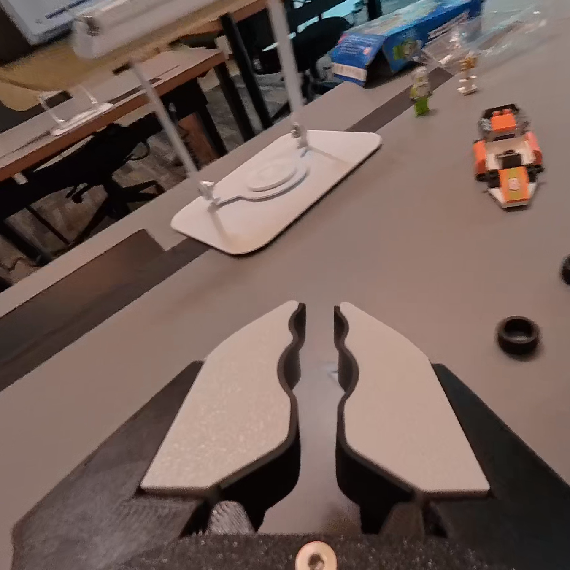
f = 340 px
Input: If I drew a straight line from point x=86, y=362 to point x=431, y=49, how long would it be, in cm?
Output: 57.1 cm.
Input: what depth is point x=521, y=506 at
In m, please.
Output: 0.051 m.
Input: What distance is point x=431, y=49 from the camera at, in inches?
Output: 19.6 in.
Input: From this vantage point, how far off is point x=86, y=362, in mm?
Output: 299 mm.
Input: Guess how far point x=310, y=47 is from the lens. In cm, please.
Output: 226.3 cm.
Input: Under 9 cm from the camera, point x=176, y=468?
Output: Yes.
